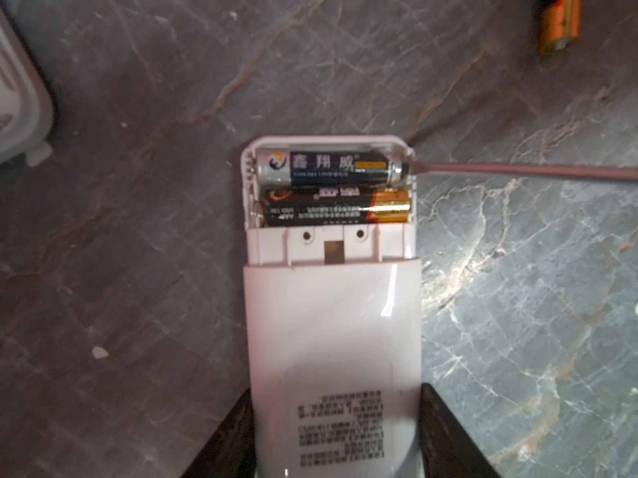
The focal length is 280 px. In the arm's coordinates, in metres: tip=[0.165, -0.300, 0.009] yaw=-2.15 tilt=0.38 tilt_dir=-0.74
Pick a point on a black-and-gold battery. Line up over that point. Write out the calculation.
Black-and-gold battery: pixel (559, 17)
Where the gripper would land: (334, 403)
Gap right in the picture ≈ 0.070 m
Gap up in the picture ≈ 0.116 m
Picture right, in the arm's axes = (cos(yaw), sin(yaw)) = (cos(-2.15), sin(-2.15)) = (-0.547, -0.837)
Picture up, in the arm's axes = (-sin(yaw), cos(yaw)) = (0.837, -0.547)
Move = gap right * picture right + gap up * picture up = 0.070 * (-0.547, -0.837) + 0.116 * (0.837, -0.547) = (0.059, -0.122) m
Target = tip + move = (0.165, -0.300) + (0.059, -0.122) = (0.224, -0.422) m
Length of the move = sqrt(0.059^2 + (-0.122)^2) = 0.136 m
Lined up to begin with (within 0.02 m)? 0.136 >= 0.02, so no
